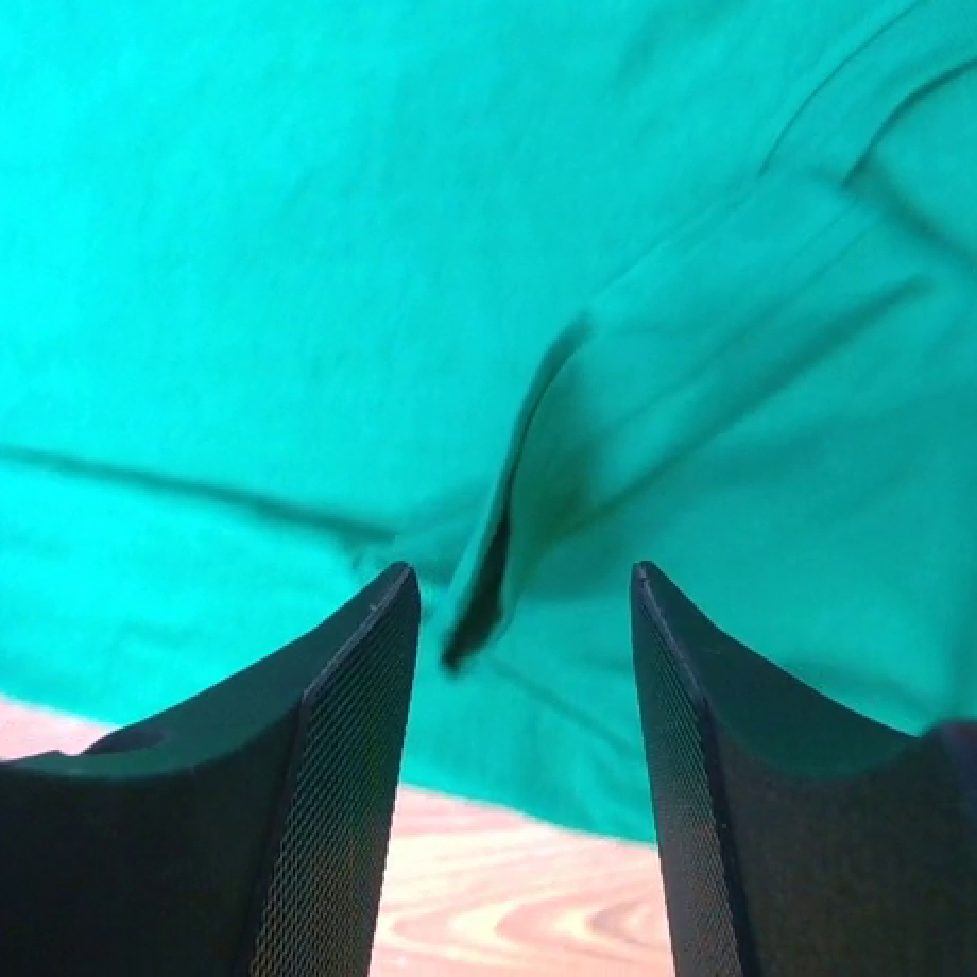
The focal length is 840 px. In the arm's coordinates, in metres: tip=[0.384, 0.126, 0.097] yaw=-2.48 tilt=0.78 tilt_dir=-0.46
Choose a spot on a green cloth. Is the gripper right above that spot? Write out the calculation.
Green cloth: at (289, 275)
Going straight down, the gripper lands at: (651, 494)
Gap right in the image: about -0.114 m
Gap up in the image: about 0.060 m
Image right, in the arm's axes = (cos(yaw), sin(yaw)) = (cos(-2.48), sin(-2.48)) = (-0.789, -0.614)
Image up, in the arm's axes = (-sin(yaw), cos(yaw)) = (0.614, -0.789)
Move = gap right * image right + gap up * image up = -0.114 * (-0.789, -0.614) + 0.060 * (0.614, -0.789) = (0.127, 0.023) m
Target = tip + move = (0.384, 0.126) + (0.127, 0.023) = (0.511, 0.149) m
Length of the move = sqrt(0.127^2 + 0.023^2) = 0.129 m
Lined up (within 0.02 m)? 0.129 >= 0.02, so no
